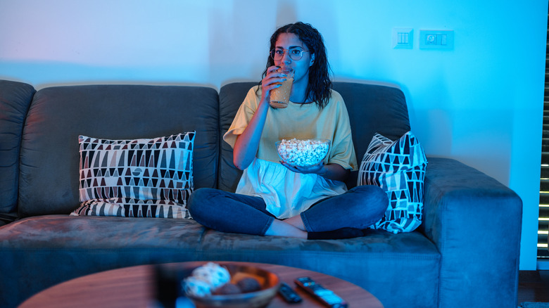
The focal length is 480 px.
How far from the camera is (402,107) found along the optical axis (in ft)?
7.32

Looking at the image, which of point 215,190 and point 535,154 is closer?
point 215,190

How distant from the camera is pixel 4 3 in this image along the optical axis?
2367mm

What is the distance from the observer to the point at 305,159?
161 centimetres

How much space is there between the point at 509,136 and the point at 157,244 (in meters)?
1.82

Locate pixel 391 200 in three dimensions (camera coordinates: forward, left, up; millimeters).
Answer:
(1695, -416, -166)

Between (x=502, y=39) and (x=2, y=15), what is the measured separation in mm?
2480

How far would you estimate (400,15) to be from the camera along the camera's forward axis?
2.37 metres

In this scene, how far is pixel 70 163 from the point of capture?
205 cm

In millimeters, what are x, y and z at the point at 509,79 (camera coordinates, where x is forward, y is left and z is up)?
(2375, -1170, 369)

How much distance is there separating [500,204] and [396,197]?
0.34 meters

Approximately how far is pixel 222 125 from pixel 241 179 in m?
0.32

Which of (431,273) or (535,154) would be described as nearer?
(431,273)

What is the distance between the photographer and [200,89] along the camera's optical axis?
2.23 metres

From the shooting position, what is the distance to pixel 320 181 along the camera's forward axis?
1.95 metres

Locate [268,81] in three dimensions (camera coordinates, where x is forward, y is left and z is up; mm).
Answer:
(1677, 21, 253)

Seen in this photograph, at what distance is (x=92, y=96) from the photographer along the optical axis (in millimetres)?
2141

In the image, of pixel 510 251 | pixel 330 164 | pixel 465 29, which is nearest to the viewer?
pixel 510 251

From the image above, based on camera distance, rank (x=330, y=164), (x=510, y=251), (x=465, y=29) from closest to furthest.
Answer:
(x=510, y=251) → (x=330, y=164) → (x=465, y=29)

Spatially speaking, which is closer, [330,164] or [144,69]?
[330,164]

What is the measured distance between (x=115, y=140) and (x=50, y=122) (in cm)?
31

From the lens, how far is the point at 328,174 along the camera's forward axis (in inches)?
74.5

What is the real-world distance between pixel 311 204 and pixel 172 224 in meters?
0.52
